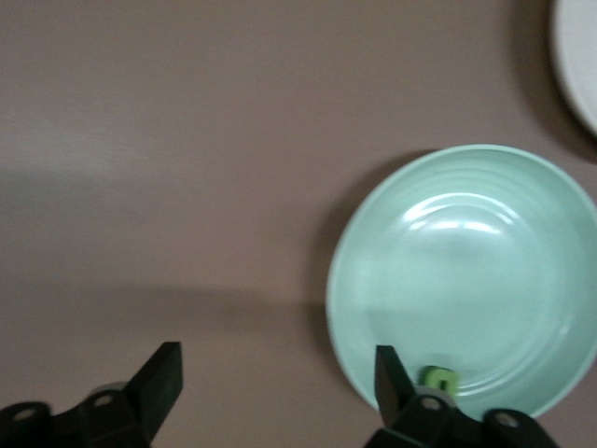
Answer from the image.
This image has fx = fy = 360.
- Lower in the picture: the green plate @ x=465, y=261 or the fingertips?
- the fingertips
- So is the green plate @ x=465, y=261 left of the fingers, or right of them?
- right
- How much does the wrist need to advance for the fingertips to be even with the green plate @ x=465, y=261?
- 9.5 cm
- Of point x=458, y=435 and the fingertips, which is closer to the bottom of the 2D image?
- point x=458, y=435
